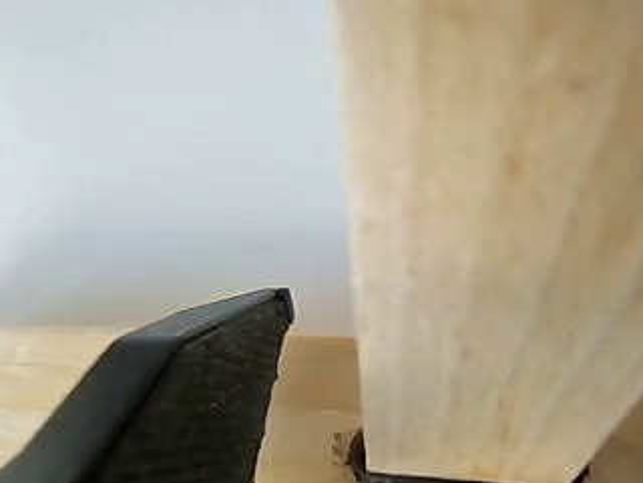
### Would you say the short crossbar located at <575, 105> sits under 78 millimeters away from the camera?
yes

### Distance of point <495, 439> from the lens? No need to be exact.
67 millimeters

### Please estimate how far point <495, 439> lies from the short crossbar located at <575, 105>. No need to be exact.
46 millimeters

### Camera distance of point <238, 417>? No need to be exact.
86 millimeters

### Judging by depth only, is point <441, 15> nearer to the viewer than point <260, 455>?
yes

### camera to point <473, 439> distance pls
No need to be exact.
68 millimeters

